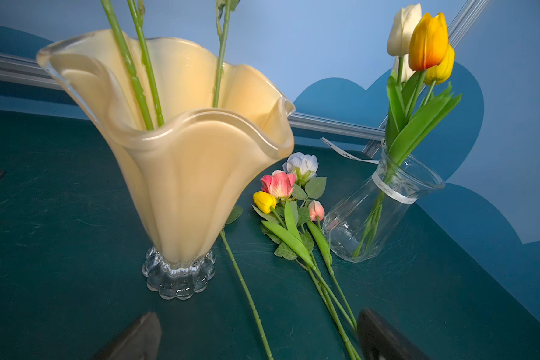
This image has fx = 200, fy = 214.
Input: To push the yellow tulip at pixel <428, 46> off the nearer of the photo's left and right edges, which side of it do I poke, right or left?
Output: left
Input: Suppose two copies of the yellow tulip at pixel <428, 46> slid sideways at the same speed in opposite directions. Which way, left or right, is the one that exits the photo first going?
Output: right
